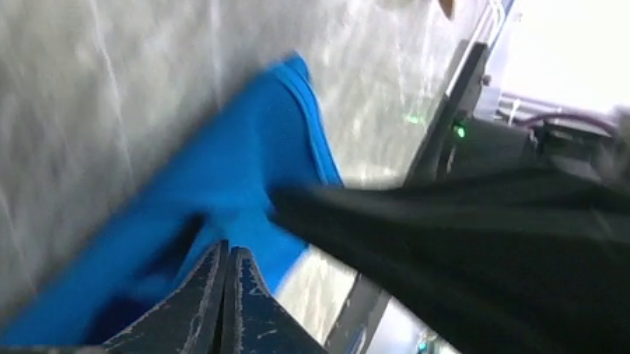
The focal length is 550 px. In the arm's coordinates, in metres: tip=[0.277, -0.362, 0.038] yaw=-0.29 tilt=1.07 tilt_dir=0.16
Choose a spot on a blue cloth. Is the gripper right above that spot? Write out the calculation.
Blue cloth: at (263, 142)
Spot straight below the gripper: (229, 256)
Gap right in the image ~ 0.024 m
Gap up in the image ~ 0.024 m
Image right, in the arm's axes = (cos(yaw), sin(yaw)) = (cos(-0.29), sin(-0.29)) = (0.958, -0.286)
Image up, in the arm's axes = (-sin(yaw), cos(yaw)) = (0.286, 0.958)
Move = gap right * image right + gap up * image up = 0.024 * (0.958, -0.286) + 0.024 * (0.286, 0.958) = (0.030, 0.016) m
Goal = tip + move = (0.277, -0.362) + (0.030, 0.016) = (0.307, -0.346) m
Length of the move = sqrt(0.030**2 + 0.016**2) = 0.034 m
Lined up (within 0.02 m)? 0.034 >= 0.02, so no
